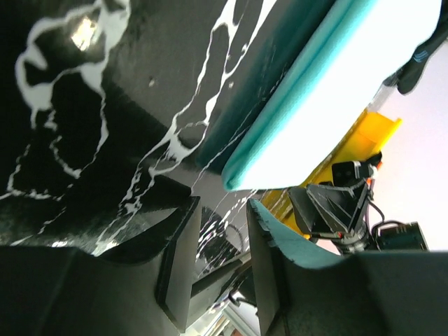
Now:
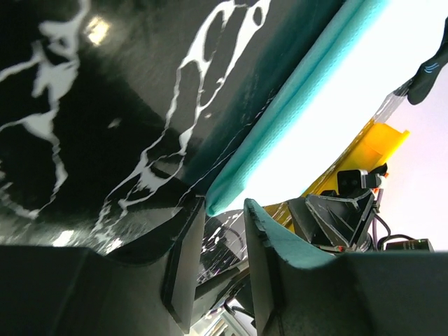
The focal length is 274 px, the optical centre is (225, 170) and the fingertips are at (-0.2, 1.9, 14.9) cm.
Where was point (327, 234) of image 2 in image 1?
[327, 221]
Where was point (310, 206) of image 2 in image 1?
[311, 194]
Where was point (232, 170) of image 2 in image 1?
[247, 146]
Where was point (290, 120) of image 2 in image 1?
[301, 96]
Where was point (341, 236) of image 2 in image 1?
[340, 222]
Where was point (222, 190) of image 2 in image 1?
[238, 166]
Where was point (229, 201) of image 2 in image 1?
[244, 177]
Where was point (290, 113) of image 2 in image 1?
[301, 89]
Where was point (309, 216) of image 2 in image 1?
[309, 205]
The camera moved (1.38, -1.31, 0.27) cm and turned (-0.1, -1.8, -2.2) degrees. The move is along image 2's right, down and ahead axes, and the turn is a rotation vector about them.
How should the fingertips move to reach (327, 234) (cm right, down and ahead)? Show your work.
Match in image 1: (327, 221)
Lens distortion: too large to triangulate
Estimated depth ≈ 33.8 cm
Right of the camera ≈ 12.8 cm
Down from the camera ≈ 7.9 cm
Offset = (right, down, depth) - fingertips = (12.8, 7.9, 33.8) - (-0.2, 1.9, 14.9) = (13.0, 6.0, 18.9) cm
If I closed now, would that point be between the fingertips? no
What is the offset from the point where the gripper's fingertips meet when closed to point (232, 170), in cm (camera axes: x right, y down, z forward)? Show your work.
Match in image 1: (247, 146)
Lens distortion: small
Corrected for the turn = (247, 146) rotated by (0.1, 1.8, 2.2) degrees = (257, 146)
Parallax in x = 257 - 232 = 25 px
Pixels from centre = 257 - 225 = 32 px
Depth = (focal length · move right - pixels from centre · move ahead) / parallax = (274 · 1.38 - 32 · 0.27) / 25 = (378.12 - 8.64) / 25 = 369.48 / 25 = 14.8 cm
Right of the camera = (x - centre x) · depth / focal length = (232 - 225) · 14.8 / 274 = 0.4 cm
Down from the camera = (y - centre y) · depth / focal length = (170 - 170) · 14.8 / 274 = 0.0 cm
Offset = (right, down, depth) - fingertips = (0.4, 0.0, 14.8) - (-0.2, 1.9, 14.9) = (0.6, -1.9, -0.1) cm
If I closed now, would that point be between the fingertips? maybe
